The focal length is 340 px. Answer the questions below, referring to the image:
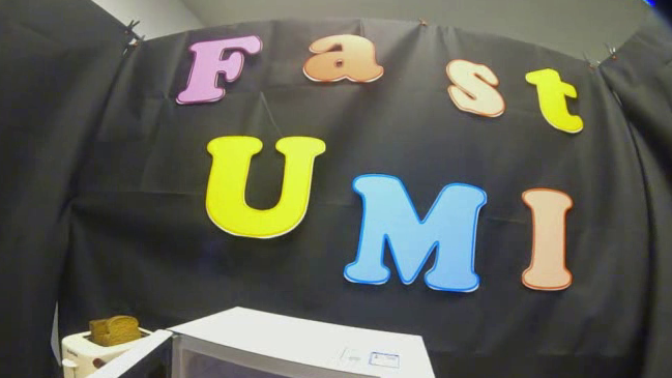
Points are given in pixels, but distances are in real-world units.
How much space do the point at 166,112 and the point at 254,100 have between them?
308 millimetres

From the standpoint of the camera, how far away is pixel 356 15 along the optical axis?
1.26 metres

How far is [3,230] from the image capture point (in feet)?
2.35

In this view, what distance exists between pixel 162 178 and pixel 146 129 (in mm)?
224

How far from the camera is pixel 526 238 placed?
2.579 feet

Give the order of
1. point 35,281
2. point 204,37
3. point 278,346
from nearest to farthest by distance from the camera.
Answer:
point 278,346 → point 35,281 → point 204,37

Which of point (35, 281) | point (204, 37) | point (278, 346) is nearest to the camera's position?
point (278, 346)

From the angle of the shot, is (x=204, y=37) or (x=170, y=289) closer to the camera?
(x=170, y=289)

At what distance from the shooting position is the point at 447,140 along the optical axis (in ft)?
2.90

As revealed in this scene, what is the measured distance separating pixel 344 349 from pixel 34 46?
151.9 cm

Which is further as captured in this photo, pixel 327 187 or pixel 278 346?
pixel 327 187

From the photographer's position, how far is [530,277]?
0.75 m

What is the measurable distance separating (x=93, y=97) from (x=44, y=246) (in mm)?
687

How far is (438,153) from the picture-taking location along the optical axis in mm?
876

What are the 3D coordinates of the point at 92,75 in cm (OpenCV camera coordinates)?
(-91.2, -59.6, 100.5)

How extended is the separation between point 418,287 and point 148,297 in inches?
30.79

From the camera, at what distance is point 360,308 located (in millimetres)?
780

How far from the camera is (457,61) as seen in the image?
0.97m

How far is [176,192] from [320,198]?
0.43m

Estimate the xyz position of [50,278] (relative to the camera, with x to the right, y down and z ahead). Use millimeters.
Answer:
(-969, 298, 777)

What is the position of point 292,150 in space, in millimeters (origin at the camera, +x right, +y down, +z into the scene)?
(-116, -121, 904)

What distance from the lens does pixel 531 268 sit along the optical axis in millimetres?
758
